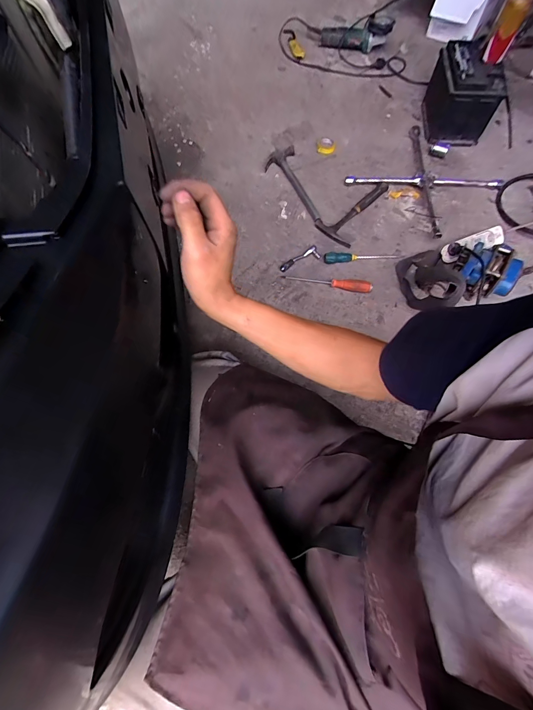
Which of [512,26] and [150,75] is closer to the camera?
[512,26]

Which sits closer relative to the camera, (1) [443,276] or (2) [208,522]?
(2) [208,522]

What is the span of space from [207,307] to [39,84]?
0.663 metres

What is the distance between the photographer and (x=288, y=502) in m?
0.492

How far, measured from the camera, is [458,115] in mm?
1038

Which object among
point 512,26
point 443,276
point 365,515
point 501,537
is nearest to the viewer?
point 501,537

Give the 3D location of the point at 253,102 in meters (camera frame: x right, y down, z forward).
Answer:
(-0.048, -0.944, 1.234)

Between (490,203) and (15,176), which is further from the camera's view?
(490,203)

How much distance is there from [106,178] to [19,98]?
473 mm

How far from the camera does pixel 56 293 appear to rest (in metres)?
0.364

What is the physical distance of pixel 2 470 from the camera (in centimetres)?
35.8

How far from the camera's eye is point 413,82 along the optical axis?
1221 millimetres

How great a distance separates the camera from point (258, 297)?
3.182ft

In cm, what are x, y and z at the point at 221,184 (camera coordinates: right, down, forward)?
(-15.1, -57.5, 111.1)

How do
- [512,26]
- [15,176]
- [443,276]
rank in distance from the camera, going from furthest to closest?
[512,26], [443,276], [15,176]

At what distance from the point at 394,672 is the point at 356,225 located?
1025mm

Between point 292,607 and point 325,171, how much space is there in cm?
118.8

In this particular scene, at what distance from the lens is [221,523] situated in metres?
0.510

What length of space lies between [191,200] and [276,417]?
13.12 inches

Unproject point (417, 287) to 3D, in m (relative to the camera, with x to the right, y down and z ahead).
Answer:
(0.436, -0.196, 0.953)

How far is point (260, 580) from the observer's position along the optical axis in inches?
17.87

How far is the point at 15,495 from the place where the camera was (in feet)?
1.191

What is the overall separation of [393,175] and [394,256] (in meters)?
0.345
